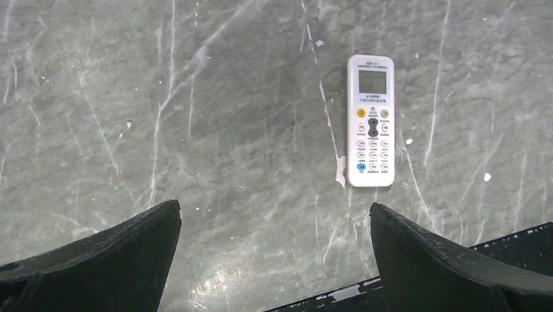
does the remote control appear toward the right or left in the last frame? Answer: right
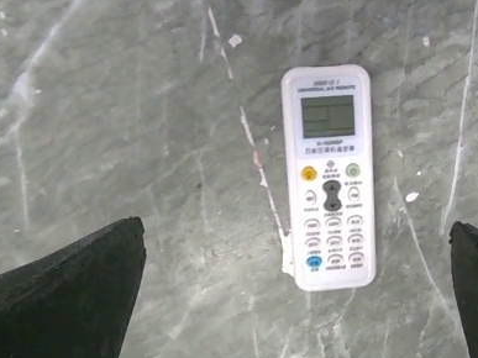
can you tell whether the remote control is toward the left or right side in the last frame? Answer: right
